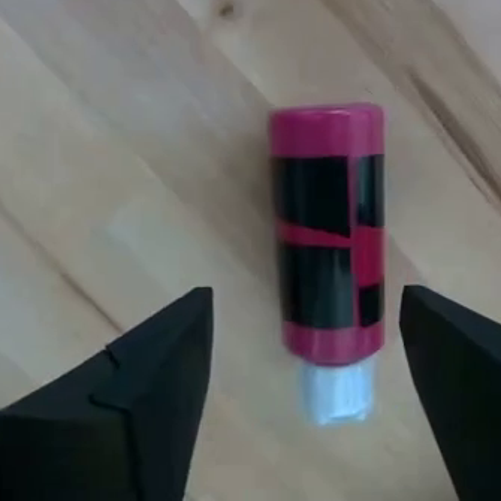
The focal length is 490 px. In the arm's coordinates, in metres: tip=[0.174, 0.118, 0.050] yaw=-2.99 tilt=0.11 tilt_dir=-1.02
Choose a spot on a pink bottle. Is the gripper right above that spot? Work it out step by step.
Pink bottle: pixel (328, 250)
Where the gripper would land: (313, 266)
Offset right in the image ≈ 0.004 m
Offset up in the image ≈ 0.004 m
Image right, in the arm's axes = (cos(yaw), sin(yaw)) = (cos(-2.99), sin(-2.99)) = (-0.989, -0.151)
Image up, in the arm's axes = (-sin(yaw), cos(yaw)) = (0.151, -0.989)
Move = offset right * image right + offset up * image up = 0.004 * (-0.989, -0.151) + 0.004 * (0.151, -0.989) = (-0.003, -0.005) m
New position = tip + move = (0.174, 0.118) + (-0.003, -0.005) = (0.171, 0.113) m
Distance to move = sqrt((-0.003)^2 + (-0.005)^2) = 0.006 m
Lined up (within 0.02 m)? 0.006 < 0.02, so yes
